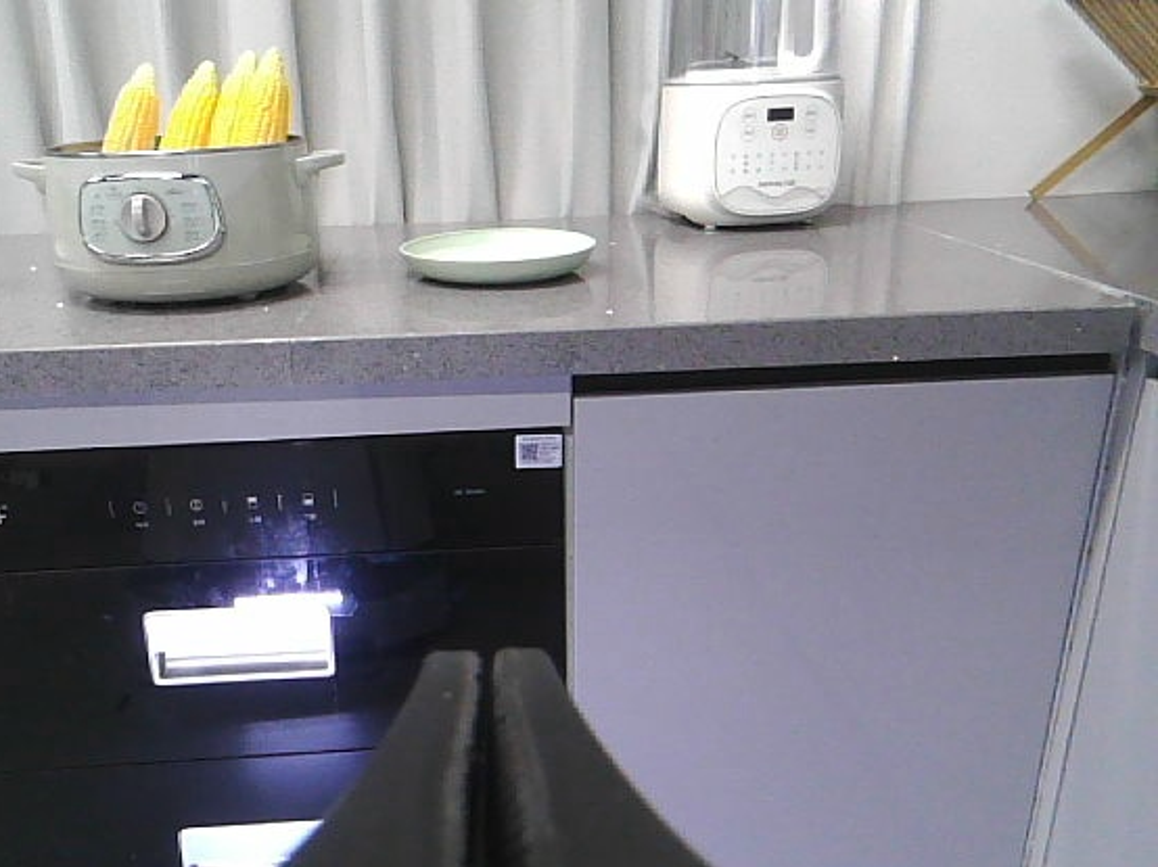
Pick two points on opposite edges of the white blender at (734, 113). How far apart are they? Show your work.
Physical size: about 21.4 cm
Endpoints: (661, 113), (839, 113)
Size in pixels = 839 - 661 = 178 px
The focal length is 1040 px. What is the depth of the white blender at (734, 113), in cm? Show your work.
Depth = focal length * physical size / size in pixels = 1040 * 21.4 / 178 = 125.0 cm
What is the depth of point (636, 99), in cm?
138.9
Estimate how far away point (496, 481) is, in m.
0.902
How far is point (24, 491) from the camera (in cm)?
88.7
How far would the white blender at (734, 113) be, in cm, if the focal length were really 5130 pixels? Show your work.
Depth = focal length * physical size / size in pixels = 5130 * 21.4 / 178 = 616.8 cm
